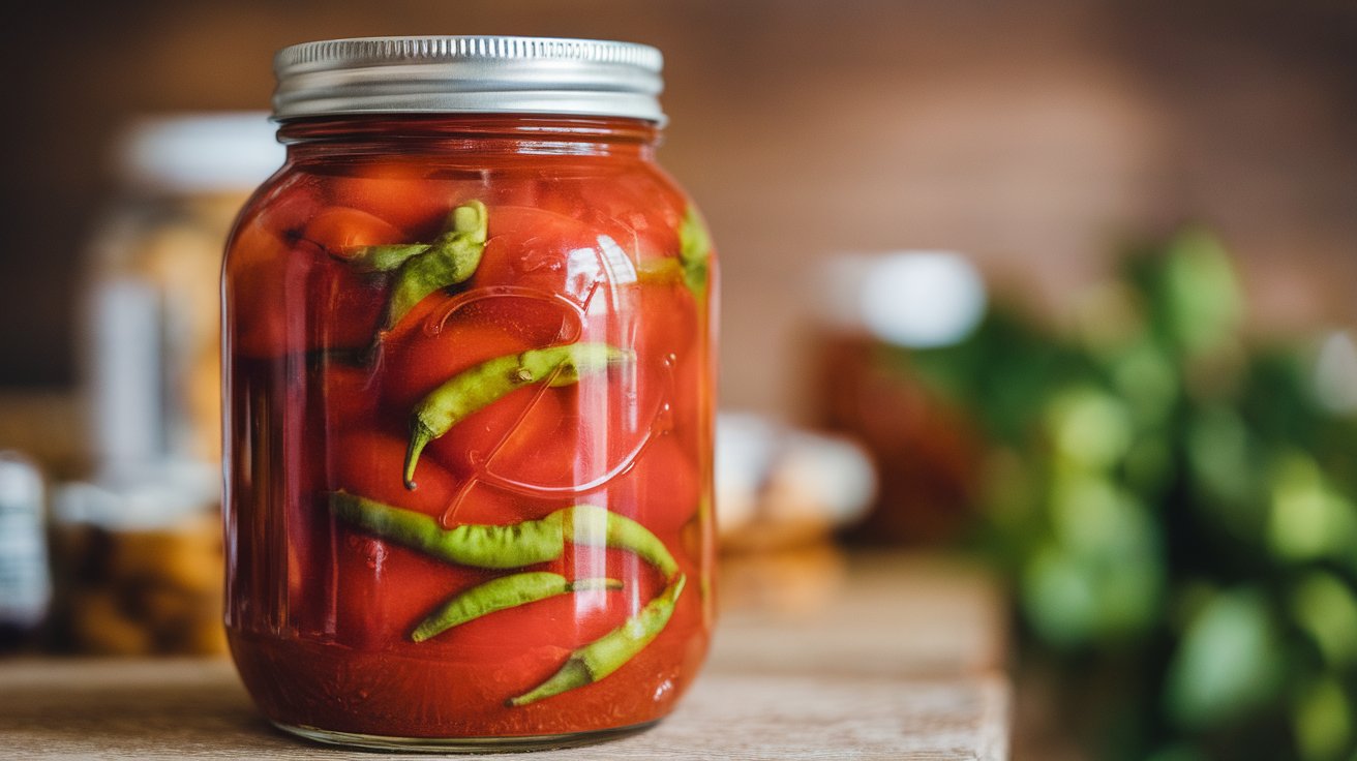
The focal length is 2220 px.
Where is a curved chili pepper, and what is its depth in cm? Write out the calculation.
Location: (504, 538)
Edge pixels: (330, 510), (666, 548)
Size in the image = √((666 - 330)² + (548 - 510)²) = 338 px
True size ≈ 7.3 cm
Depth = focal length · true size / size in the image = 2220 · 7.3 / 338 = 47.9 cm
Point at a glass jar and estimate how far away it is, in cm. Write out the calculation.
Location: (466, 401)
Edge pixels: (466, 749), (473, 38)
Size in the image = √((473 - 466)² + (749 - 38)²) = 711 px
True size ≈ 15.6 cm
Depth = focal length · true size / size in the image = 2220 · 15.6 / 711 = 48.7 cm
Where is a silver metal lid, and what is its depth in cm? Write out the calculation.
Location: (469, 78)
Edge pixels: (275, 74), (661, 81)
Size in the image = √((661 - 275)² + (81 - 74)²) = 386 px
True size ≈ 8.5 cm
Depth = focal length · true size / size in the image = 2220 · 8.5 / 386 = 48.9 cm
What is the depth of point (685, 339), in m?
0.511
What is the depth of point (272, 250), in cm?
49.8
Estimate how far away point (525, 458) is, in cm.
48.0
